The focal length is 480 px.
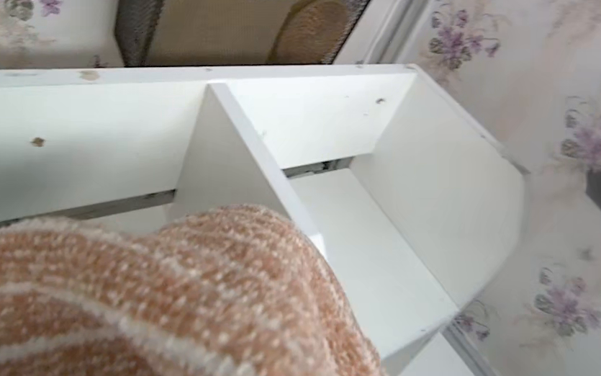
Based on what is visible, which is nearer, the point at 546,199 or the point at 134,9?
the point at 134,9

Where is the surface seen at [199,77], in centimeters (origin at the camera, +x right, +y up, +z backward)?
(-5.6, 5.7, -25.9)

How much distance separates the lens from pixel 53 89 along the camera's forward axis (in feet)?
0.701

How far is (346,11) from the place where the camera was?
534 mm

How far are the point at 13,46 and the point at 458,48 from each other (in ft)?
1.944

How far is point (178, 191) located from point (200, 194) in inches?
1.12

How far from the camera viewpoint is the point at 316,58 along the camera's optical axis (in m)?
0.566

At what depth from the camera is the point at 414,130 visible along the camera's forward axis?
15.40 inches

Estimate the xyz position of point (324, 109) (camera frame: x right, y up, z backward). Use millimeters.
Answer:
(16, 53, -341)

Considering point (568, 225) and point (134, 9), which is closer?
point (134, 9)

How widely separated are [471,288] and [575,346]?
0.427 metres

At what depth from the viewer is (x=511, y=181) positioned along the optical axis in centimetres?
34.0

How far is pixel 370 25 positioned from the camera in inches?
29.28

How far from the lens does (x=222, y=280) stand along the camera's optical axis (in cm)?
9.1

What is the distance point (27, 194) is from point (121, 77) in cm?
7.4

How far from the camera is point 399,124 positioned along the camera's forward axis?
1.314 feet

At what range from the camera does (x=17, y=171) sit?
0.232 m

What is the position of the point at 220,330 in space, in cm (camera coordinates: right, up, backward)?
(-1.3, -2.1, -8.1)

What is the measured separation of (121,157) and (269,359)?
21.3cm

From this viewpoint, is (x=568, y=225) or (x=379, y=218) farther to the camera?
(x=568, y=225)

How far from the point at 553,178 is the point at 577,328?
7.63 inches
